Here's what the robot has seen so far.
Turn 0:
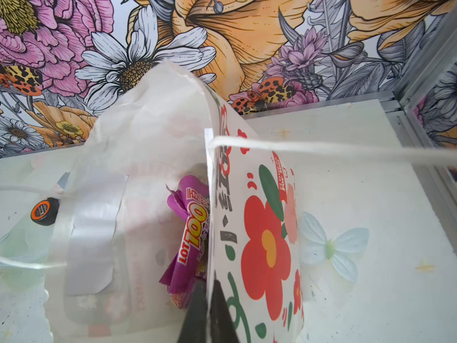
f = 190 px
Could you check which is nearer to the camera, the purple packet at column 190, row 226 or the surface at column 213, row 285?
surface at column 213, row 285

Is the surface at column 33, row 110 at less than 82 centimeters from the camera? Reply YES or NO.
YES

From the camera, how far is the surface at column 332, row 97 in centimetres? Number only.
50.3

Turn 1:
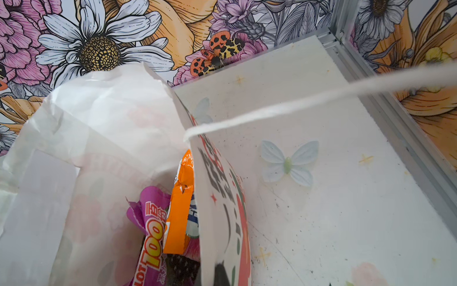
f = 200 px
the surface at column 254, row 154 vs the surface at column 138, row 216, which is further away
surface at column 254, row 154

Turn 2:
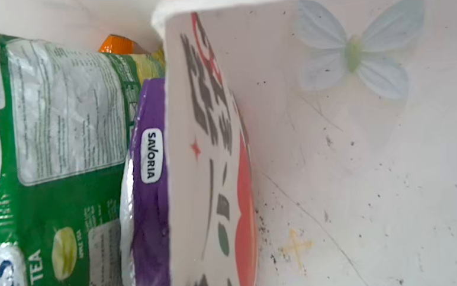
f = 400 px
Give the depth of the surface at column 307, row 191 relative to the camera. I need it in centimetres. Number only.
33.0

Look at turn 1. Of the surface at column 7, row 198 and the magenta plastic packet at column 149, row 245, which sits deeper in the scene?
magenta plastic packet at column 149, row 245

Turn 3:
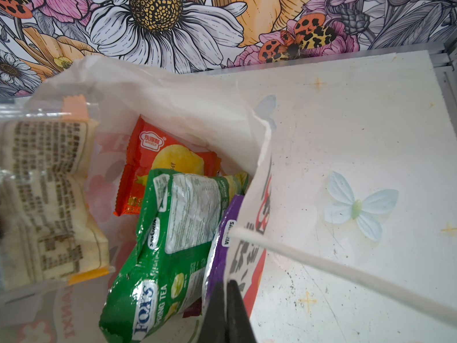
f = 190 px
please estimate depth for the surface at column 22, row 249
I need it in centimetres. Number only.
8.7

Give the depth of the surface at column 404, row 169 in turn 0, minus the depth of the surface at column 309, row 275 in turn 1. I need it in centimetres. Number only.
10.4

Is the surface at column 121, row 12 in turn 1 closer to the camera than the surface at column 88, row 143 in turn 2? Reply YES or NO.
NO

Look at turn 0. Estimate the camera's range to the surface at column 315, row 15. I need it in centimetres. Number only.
34.8

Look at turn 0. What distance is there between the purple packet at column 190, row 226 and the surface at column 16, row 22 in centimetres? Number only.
44.7

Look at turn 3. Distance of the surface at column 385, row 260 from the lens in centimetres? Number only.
28.5

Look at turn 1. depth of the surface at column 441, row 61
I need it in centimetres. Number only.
35.2

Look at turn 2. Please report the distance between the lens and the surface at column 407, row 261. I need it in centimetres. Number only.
30.6

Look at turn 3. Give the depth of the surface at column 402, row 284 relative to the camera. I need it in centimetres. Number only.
27.2

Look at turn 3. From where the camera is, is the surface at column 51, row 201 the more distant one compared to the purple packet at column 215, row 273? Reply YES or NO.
NO

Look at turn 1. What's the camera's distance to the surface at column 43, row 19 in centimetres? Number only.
37.8

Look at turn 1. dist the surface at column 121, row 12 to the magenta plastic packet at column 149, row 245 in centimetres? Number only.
43.0

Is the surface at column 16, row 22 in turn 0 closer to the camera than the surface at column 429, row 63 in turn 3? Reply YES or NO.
YES

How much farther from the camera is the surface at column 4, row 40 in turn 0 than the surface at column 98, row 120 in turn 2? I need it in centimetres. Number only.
16.7

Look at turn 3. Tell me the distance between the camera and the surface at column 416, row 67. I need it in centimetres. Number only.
38.0

